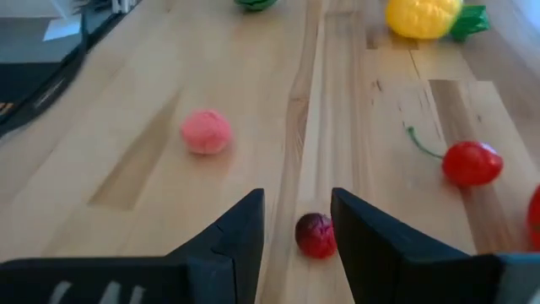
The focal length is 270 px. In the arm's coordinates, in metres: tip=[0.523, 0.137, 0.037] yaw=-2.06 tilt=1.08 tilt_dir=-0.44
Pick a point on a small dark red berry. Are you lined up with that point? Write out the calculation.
Small dark red berry: at (315, 235)
Spot straight below the gripper: (301, 227)
Offset right in the image ~ 0.007 m
Offset up in the image ~ -0.004 m
Image right, in the arm's axes = (cos(yaw), sin(yaw)) = (cos(-2.06), sin(-2.06)) = (-0.470, -0.883)
Image up, in the arm's axes = (-sin(yaw), cos(yaw)) = (0.883, -0.470)
Move = offset right * image right + offset up * image up = 0.007 * (-0.470, -0.883) + (-0.004) * (0.883, -0.470) = (-0.007, -0.004) m
New position = tip + move = (0.523, 0.137) + (-0.007, -0.004) = (0.516, 0.133) m
Length of the move = sqrt((-0.007)**2 + (-0.004)**2) = 0.008 m
Lined up (within 0.02 m)? 0.008 < 0.02, so yes
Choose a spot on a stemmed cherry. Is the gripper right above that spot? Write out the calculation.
Stemmed cherry: at (471, 162)
Spot straight below the gripper: (301, 227)
Offset right in the image ~ 0.088 m
Offset up in the image ~ 0.029 m
Image right, in the arm's axes = (cos(yaw), sin(yaw)) = (cos(-2.06), sin(-2.06)) = (-0.470, -0.883)
Image up, in the arm's axes = (-sin(yaw), cos(yaw)) = (0.883, -0.470)
Move = offset right * image right + offset up * image up = 0.088 * (-0.470, -0.883) + 0.029 * (0.883, -0.470) = (-0.016, -0.091) m
New position = tip + move = (0.523, 0.137) + (-0.016, -0.091) = (0.507, 0.046) m
Length of the move = sqrt((-0.016)**2 + (-0.091)**2) = 0.092 m
Lined up (within 0.02 m)? 0.092 >= 0.02, so no
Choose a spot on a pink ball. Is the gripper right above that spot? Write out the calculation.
Pink ball: at (206, 132)
Spot straight below the gripper: (301, 227)
Offset right in the image ~ -0.052 m
Offset up in the image ~ 0.057 m
Image right, in the arm's axes = (cos(yaw), sin(yaw)) = (cos(-2.06), sin(-2.06)) = (-0.470, -0.883)
Image up, in the arm's axes = (-sin(yaw), cos(yaw)) = (0.883, -0.470)
Move = offset right * image right + offset up * image up = -0.052 * (-0.470, -0.883) + 0.057 * (0.883, -0.470) = (0.075, 0.019) m
New position = tip + move = (0.523, 0.137) + (0.075, 0.019) = (0.598, 0.156) m
Length of the move = sqrt(0.075**2 + 0.019**2) = 0.077 m
Lined up (within 0.02 m)? 0.077 >= 0.02, so no
